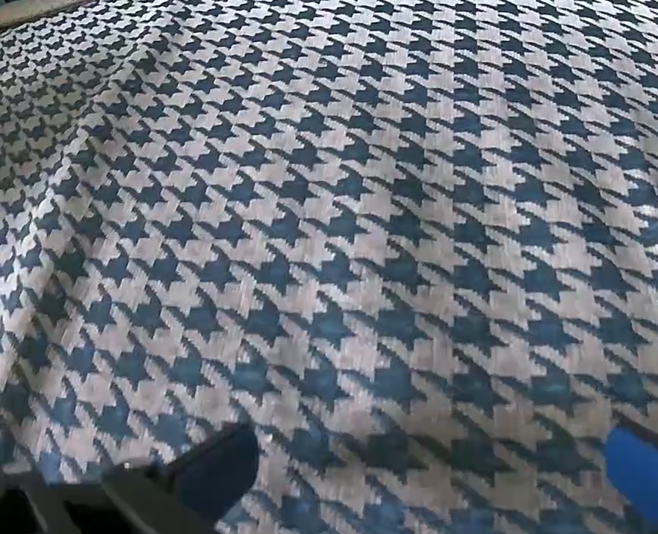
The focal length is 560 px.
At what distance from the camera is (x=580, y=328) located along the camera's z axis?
0.559 ft

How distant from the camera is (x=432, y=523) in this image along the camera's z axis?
0.14 metres

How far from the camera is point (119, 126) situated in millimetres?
296

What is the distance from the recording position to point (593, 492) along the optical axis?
0.451 ft

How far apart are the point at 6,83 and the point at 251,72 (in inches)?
9.15

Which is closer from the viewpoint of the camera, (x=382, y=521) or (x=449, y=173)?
(x=382, y=521)

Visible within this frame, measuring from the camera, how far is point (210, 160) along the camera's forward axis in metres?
0.27

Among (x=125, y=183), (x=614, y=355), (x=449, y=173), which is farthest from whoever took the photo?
(x=125, y=183)

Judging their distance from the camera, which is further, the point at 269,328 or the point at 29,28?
the point at 29,28

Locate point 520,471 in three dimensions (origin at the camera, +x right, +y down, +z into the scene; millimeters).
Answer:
(54, 59, 146)

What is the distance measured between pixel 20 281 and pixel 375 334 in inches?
6.55

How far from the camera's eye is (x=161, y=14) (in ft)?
1.23

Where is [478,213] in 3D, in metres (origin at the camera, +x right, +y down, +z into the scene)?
(0.058, -0.021, 0.211)

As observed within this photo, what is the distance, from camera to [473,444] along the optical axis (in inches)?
6.09

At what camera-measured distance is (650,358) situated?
157 millimetres

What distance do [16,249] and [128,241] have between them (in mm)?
72

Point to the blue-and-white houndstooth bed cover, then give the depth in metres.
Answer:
(427, 196), 0.222 metres

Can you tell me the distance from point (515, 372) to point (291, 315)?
80 mm
